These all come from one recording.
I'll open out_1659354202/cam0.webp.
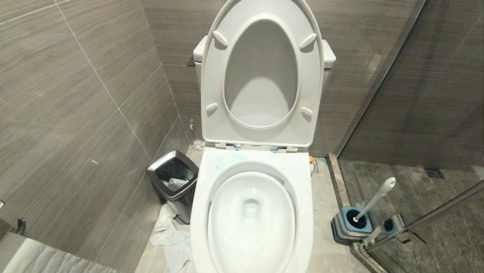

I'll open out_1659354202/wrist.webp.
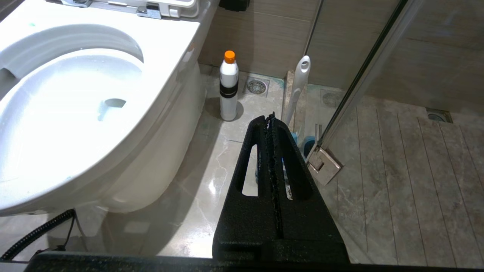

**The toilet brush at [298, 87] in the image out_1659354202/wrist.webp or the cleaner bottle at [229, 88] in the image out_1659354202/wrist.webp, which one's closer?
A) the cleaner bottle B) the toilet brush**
B

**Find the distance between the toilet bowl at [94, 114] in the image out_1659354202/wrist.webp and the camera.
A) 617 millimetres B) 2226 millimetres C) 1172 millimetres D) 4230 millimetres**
A

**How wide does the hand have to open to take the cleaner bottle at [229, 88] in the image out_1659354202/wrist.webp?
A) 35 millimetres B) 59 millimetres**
B

